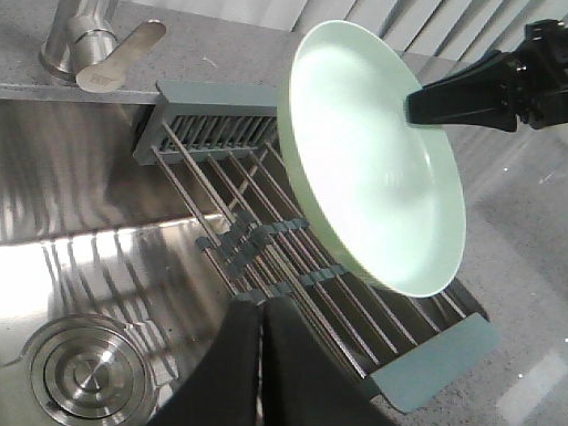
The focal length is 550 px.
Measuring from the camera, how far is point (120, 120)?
20.92 inches

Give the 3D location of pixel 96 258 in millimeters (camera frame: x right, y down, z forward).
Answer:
(-203, 49, 586)

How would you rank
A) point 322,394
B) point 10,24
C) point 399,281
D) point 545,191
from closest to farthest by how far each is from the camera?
1. point 322,394
2. point 399,281
3. point 10,24
4. point 545,191

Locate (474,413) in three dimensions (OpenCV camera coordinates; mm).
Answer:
(150, 158, 446)

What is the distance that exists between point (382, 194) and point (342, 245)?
113 mm

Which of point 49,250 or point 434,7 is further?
point 434,7

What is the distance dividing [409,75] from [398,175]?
74 mm

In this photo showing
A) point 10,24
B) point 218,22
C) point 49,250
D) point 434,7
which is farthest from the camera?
point 434,7

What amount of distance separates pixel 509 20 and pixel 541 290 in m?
0.793

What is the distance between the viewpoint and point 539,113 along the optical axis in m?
0.371

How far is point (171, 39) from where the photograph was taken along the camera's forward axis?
633mm

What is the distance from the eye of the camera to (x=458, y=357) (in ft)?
1.579

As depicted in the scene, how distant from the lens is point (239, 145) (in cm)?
67.3

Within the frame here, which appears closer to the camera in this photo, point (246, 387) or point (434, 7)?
point (246, 387)

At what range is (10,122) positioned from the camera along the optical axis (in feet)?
1.487

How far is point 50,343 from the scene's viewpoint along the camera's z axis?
50.8cm

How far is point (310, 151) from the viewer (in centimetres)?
36.7

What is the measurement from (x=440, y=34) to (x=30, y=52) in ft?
2.829

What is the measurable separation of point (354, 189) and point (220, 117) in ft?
0.881

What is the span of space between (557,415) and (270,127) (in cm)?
42.0

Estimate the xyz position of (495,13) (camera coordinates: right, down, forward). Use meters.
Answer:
(0.440, -0.416, 1.169)

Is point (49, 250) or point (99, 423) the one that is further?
point (49, 250)

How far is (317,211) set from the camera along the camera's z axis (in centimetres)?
30.5
